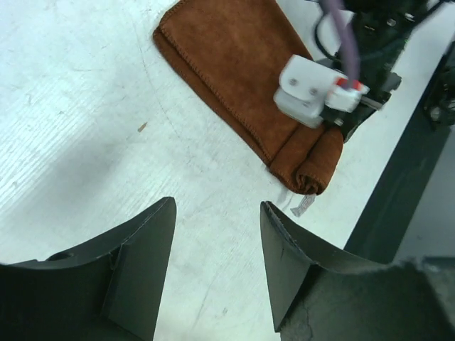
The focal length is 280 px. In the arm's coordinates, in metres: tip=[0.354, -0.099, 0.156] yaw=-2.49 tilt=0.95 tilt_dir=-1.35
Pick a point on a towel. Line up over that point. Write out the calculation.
Towel: at (238, 82)
Where the gripper would land: (147, 183)
Error right in the picture: about 0.102 m
Error up in the picture: about 0.112 m
Picture right, in the arm's axes = (cos(yaw), sin(yaw)) = (cos(-2.49), sin(-2.49)) = (-0.795, -0.606)
Picture up, in the arm's axes = (-sin(yaw), cos(yaw)) = (0.606, -0.795)
Move = error right * picture right + error up * picture up = 0.102 * (-0.795, -0.606) + 0.112 * (0.606, -0.795) = (-0.013, -0.151) m
New position = tip + move = (0.354, -0.099) + (-0.013, -0.151) = (0.341, -0.250) m
Distance to move = sqrt((-0.013)^2 + (-0.151)^2) = 0.152 m
Lined up before the move (within 0.02 m)? 0.152 >= 0.02, so no
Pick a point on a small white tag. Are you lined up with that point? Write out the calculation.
Small white tag: at (303, 205)
Where the gripper would land: (147, 183)
Error right in the picture: about 0.213 m
Error up in the picture: about -0.038 m
Picture right, in the arm's axes = (cos(yaw), sin(yaw)) = (cos(-2.49), sin(-2.49)) = (-0.795, -0.606)
Picture up, in the arm's axes = (-sin(yaw), cos(yaw)) = (0.606, -0.795)
Move = error right * picture right + error up * picture up = 0.213 * (-0.795, -0.606) + (-0.038) * (0.606, -0.795) = (-0.192, -0.099) m
New position = tip + move = (0.354, -0.099) + (-0.192, -0.099) = (0.162, -0.198) m
Distance to move = sqrt((-0.192)^2 + (-0.099)^2) = 0.216 m
Lined up (within 0.02 m)? 0.216 >= 0.02, so no
